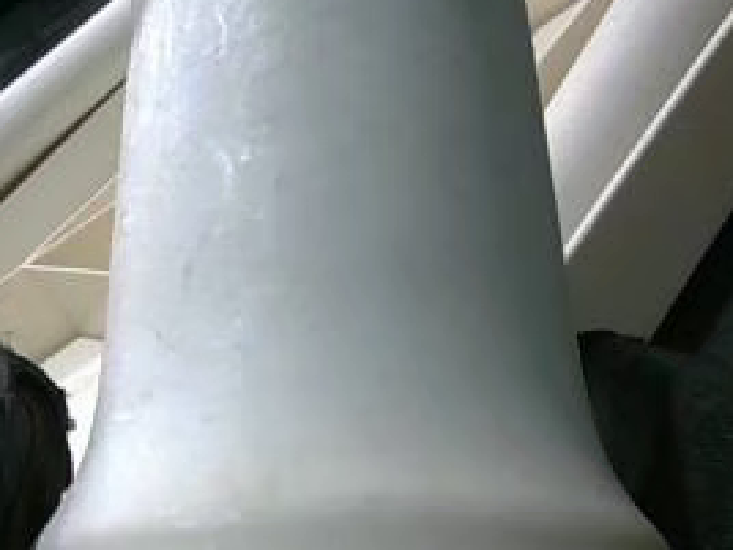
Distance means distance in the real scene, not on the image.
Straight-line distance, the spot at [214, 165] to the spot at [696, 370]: 0.037 m.
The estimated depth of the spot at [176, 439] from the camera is 0.068 m.
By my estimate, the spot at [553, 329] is 0.080 m from the camera.
